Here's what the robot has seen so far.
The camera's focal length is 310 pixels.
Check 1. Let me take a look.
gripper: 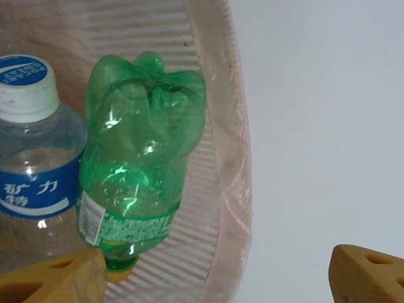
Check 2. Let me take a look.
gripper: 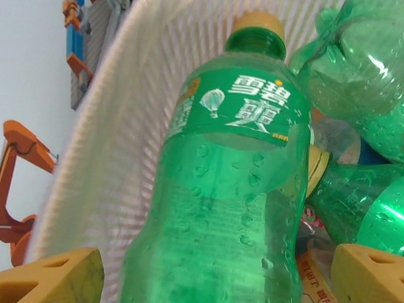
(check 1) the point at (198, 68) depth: 18.5 centimeters.
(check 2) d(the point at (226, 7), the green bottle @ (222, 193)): 10.6 centimeters.
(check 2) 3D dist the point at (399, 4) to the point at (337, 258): 12.6 centimeters.
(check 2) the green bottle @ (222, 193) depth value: 10.9 centimeters.
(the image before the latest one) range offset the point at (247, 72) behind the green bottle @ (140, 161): 29.4 centimeters.
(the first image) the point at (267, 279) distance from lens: 62.1 centimeters.
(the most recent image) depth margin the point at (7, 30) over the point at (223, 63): 16.2 centimeters.
